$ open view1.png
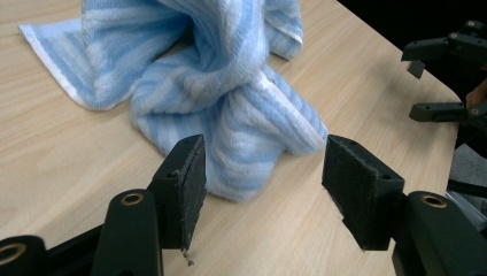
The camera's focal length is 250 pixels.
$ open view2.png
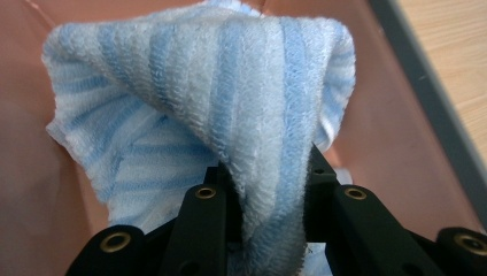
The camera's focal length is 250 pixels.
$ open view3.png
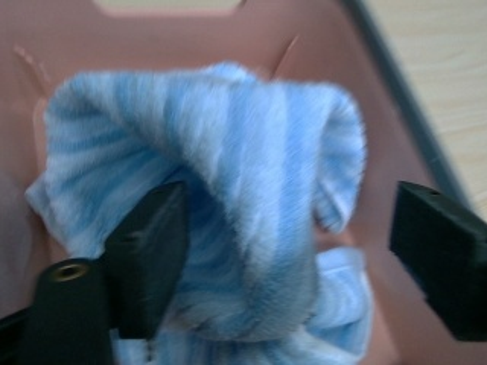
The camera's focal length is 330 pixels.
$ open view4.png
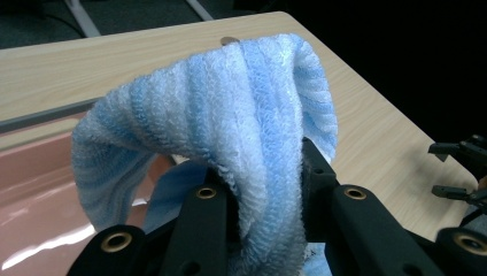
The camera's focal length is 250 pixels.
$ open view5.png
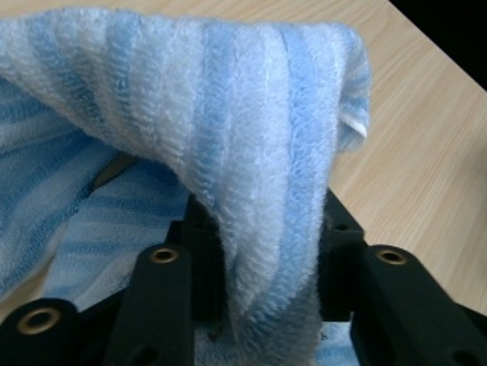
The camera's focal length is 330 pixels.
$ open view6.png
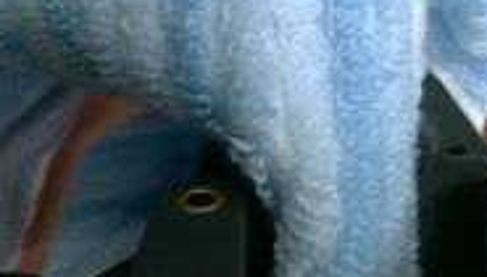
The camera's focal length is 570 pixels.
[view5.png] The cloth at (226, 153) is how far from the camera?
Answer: Somewhere near 6.9 centimeters.
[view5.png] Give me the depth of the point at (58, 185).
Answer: Somewhere near 11.2 centimeters.
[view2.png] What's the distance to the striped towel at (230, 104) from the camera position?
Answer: Roughly 7.6 centimeters.
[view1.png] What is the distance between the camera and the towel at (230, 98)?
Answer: It's about 14.4 centimeters away.
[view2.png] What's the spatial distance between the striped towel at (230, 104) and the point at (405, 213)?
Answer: Somewhere around 13.9 centimeters.
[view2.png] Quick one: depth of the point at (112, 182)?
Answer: Depth: 11.8 centimeters.
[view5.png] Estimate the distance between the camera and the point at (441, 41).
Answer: It's roughly 38.5 centimeters from the lens.
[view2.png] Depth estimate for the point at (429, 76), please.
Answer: Close to 12.0 centimeters.
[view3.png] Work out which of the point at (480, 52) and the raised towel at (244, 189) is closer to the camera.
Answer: The closer one is the raised towel at (244, 189).
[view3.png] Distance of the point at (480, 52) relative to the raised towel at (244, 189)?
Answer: Estimated: 38.9 centimeters.
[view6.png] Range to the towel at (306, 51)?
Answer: 7.5 centimeters from the camera.
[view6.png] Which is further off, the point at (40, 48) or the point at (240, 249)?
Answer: The point at (40, 48) is further.
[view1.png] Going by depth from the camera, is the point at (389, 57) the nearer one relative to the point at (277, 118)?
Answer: no
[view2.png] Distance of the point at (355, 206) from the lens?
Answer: The depth is 6.7 centimeters.
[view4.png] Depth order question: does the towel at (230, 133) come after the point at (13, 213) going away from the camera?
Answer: no
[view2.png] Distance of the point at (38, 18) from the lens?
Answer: The camera is 14.8 centimeters from the point at (38, 18).
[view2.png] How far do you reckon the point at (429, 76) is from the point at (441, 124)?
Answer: They're about 2.4 centimeters apart.
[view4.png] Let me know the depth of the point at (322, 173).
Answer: It's 8.1 centimeters away.
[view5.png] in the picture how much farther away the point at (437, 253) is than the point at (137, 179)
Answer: Close to 7.6 centimeters.
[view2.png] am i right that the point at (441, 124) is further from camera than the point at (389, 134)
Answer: no
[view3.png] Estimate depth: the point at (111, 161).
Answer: The camera is 15.3 centimeters from the point at (111, 161).
